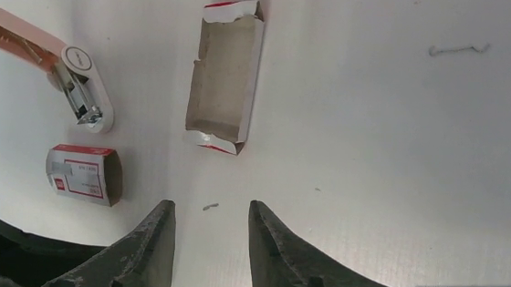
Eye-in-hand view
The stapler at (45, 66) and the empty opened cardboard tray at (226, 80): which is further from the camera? stapler
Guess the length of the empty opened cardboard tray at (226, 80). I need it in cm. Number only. 7.4
